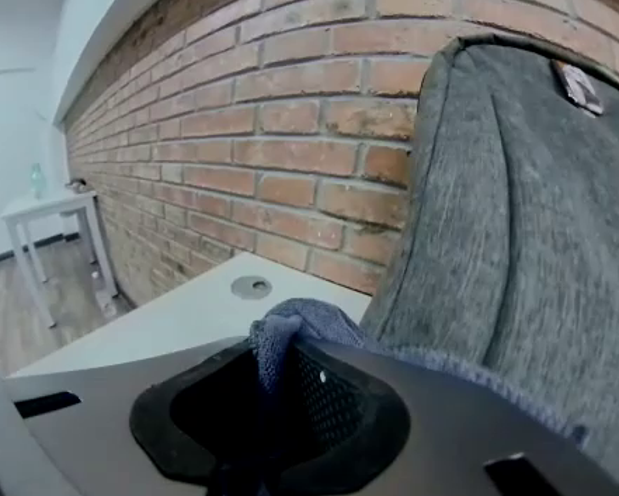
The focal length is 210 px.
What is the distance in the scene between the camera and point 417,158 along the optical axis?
0.391 ft

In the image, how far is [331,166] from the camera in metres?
0.306

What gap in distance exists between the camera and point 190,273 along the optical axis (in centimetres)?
58.0

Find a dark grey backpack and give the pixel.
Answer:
(543, 243)

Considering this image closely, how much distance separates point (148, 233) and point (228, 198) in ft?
1.617

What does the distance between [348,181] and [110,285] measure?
1737 mm

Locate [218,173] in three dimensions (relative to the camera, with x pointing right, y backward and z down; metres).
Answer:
(-0.190, -0.404, -0.158)

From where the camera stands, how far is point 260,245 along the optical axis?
41.6 cm

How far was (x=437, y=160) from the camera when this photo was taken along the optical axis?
4.05 inches

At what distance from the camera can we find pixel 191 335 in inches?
8.88

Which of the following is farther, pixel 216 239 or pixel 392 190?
pixel 216 239

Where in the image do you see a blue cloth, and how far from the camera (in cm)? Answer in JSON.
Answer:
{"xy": [289, 328], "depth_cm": 10.4}

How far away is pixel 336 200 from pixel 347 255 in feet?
0.290

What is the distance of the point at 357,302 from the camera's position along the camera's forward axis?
33.0cm

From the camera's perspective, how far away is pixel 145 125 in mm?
473

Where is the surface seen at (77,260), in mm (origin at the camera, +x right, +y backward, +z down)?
(-2367, -1436, 179)

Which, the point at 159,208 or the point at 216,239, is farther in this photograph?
the point at 159,208

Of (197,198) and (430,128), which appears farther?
(197,198)

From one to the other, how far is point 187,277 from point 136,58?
2.533 feet
